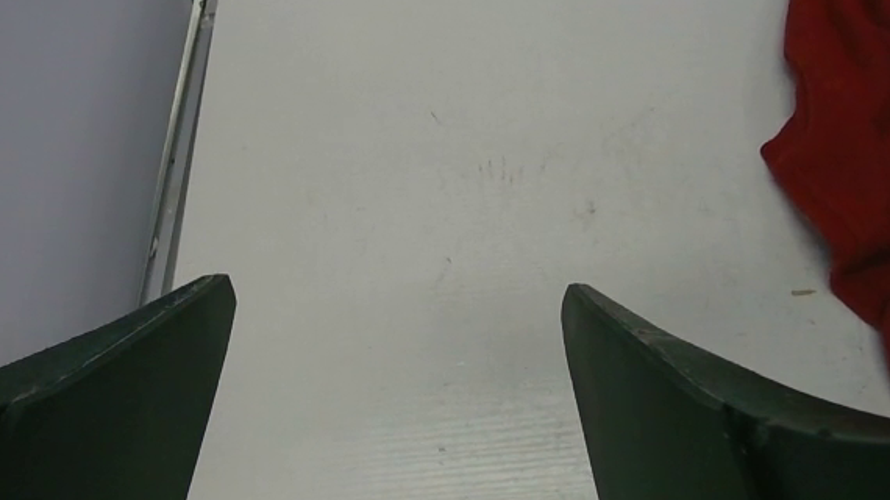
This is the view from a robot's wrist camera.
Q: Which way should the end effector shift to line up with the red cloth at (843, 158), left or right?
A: Right.
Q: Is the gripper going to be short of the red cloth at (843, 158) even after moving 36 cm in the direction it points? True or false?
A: False.
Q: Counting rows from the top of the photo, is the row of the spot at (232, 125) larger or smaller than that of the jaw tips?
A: Smaller.
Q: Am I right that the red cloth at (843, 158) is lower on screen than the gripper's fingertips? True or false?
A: False.
